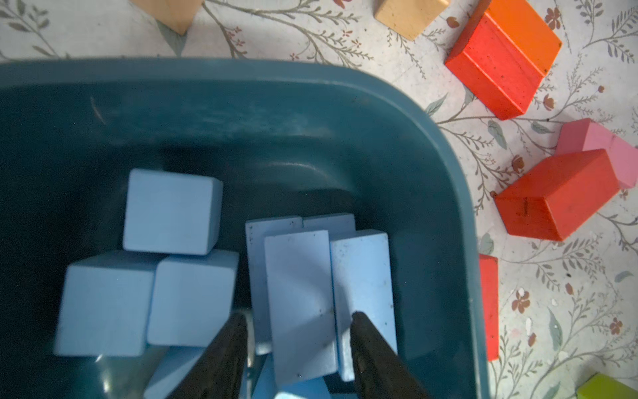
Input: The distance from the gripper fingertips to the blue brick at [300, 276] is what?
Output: approximately 1.9 centimeters
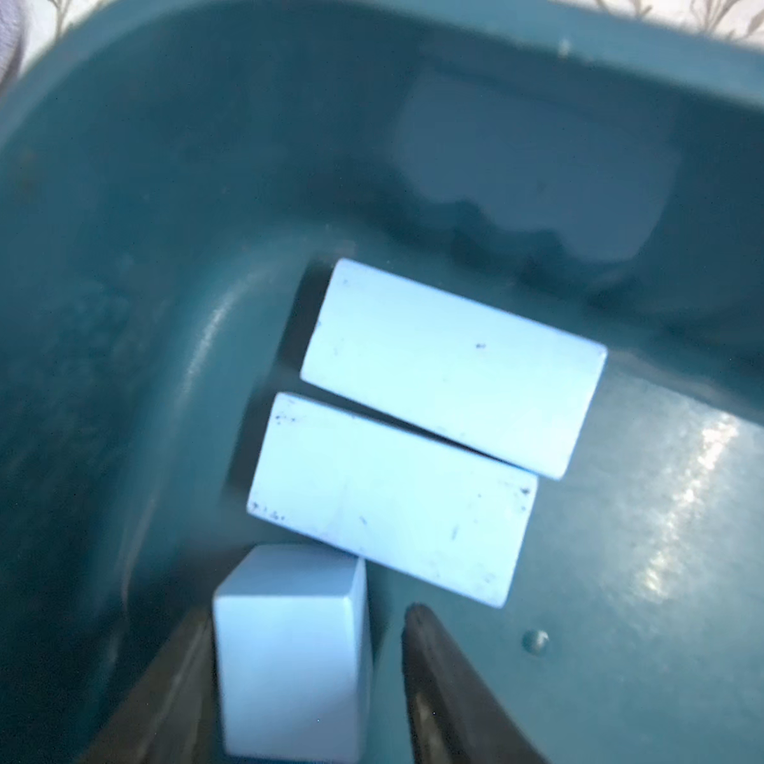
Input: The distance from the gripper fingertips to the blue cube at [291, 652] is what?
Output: approximately 1.9 centimeters
